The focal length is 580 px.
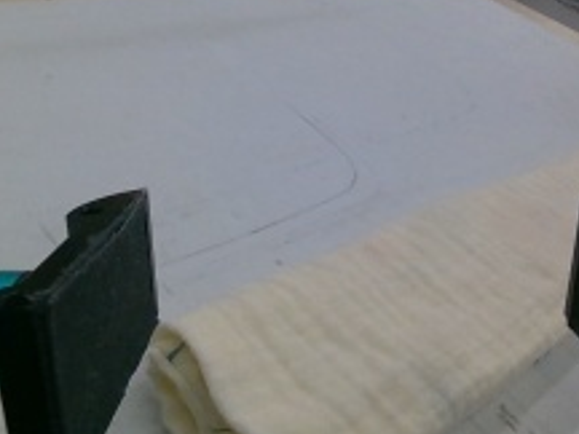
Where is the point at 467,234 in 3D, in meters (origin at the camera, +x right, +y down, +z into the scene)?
(0.069, 0.007, 0.223)

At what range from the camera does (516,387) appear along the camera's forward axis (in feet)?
0.667

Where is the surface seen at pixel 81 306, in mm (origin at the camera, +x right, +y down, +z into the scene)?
(-26, 11, 74)

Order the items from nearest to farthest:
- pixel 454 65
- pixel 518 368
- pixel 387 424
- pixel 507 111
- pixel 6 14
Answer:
1. pixel 387 424
2. pixel 518 368
3. pixel 6 14
4. pixel 507 111
5. pixel 454 65

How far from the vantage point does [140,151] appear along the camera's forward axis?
0.860 feet

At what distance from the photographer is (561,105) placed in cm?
39.3

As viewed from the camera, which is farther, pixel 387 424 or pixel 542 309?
pixel 542 309

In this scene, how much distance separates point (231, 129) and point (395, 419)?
0.574ft

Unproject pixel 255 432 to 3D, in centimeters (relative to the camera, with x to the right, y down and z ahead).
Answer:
(-0.8, 5.2, 14.2)

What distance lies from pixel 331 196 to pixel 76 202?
0.354ft

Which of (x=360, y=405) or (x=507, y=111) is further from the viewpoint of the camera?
(x=507, y=111)

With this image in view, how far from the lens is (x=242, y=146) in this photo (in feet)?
0.919

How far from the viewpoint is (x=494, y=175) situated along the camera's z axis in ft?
1.007

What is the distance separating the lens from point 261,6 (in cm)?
42.0

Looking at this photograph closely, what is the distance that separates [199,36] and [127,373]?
12.04 inches

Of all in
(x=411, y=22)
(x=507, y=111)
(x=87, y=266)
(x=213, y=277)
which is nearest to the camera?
(x=87, y=266)

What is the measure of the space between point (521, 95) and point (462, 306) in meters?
0.252

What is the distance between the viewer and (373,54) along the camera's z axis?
1.294ft

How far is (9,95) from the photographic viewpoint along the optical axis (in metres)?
0.274

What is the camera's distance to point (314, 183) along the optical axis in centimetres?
27.0

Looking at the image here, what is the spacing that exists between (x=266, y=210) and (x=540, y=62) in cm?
31.2

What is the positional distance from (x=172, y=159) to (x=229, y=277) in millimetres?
73
